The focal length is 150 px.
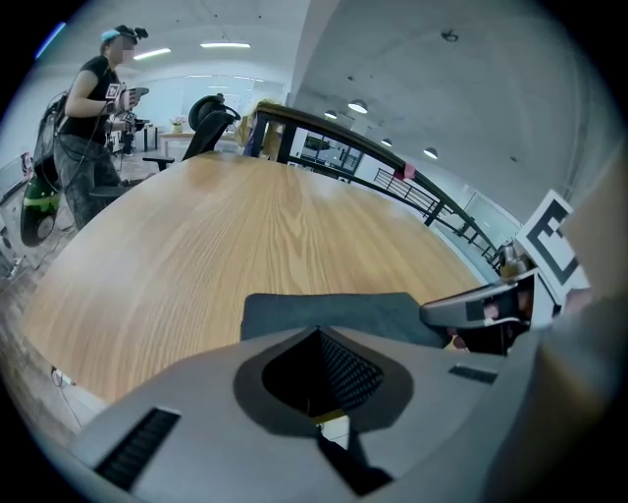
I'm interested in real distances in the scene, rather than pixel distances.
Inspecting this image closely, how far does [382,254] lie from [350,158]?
21.597 feet

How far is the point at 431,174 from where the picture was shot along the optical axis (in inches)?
164.85

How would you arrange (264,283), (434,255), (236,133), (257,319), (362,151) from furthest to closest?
(362,151), (236,133), (434,255), (264,283), (257,319)

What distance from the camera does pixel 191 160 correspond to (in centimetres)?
36.3

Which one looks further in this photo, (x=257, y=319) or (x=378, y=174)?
(x=378, y=174)

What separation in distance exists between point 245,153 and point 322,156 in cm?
561.2

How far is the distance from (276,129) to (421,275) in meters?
0.91

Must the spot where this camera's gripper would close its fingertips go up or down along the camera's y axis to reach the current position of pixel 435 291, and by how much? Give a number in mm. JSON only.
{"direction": "down", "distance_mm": 28}

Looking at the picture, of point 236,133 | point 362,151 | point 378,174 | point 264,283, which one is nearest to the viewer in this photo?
point 264,283

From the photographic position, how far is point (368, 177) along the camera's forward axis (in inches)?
235.94

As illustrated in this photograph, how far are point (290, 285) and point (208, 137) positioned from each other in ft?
2.49

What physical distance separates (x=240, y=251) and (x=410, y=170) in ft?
3.68

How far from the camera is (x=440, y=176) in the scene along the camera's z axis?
395.9 cm

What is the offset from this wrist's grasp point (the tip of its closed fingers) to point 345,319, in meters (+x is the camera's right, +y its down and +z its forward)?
(0.022, 0.013, 0.026)

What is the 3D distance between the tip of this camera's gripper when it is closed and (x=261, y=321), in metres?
0.06

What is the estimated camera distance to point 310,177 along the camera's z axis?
57.6cm

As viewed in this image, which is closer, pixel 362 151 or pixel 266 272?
pixel 266 272

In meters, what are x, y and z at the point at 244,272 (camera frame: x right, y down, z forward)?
(-0.074, 0.022, 0.148)

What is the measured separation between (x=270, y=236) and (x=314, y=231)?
0.08 metres

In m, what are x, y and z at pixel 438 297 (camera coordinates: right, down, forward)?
(0.248, 0.091, 0.241)

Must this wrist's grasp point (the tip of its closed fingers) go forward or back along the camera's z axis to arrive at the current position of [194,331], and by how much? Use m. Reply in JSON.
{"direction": "back", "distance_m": 0.021}

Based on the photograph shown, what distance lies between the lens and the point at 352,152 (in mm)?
5327

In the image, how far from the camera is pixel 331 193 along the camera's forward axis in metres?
0.49

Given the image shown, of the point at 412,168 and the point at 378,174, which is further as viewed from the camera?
the point at 378,174

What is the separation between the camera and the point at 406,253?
1.094 feet

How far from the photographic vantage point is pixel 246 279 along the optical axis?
143 mm

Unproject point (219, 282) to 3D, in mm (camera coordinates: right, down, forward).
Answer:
(-94, 30, 129)
